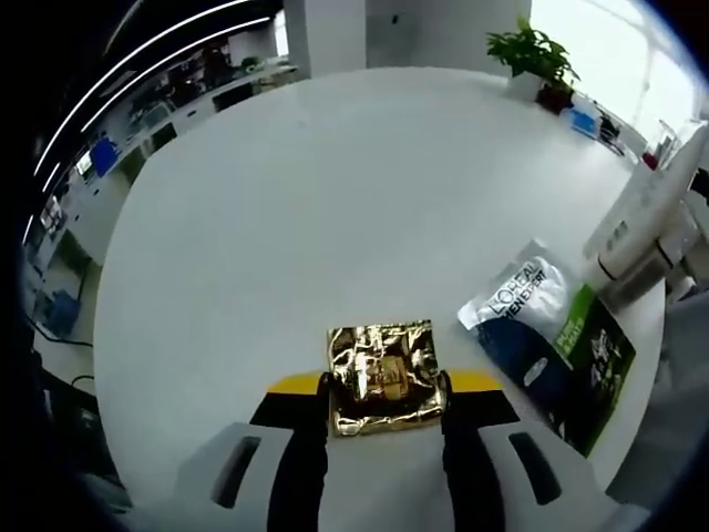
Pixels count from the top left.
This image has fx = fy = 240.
the crinkled gold sachet at (382, 378) / the round white table at (277, 200) distance (cm) ... 18.6
the spot at pixel (458, 110) / the spot at pixel (281, 341) distance (cm) ... 49.0
the spot at pixel (358, 440) / the spot at pixel (468, 387) distance (cm) ... 6.8
the spot at pixel (317, 288) / the spot at pixel (199, 257) distance (cm) ... 12.8
depth to the round white table at (277, 200) (cm) ... 20.8
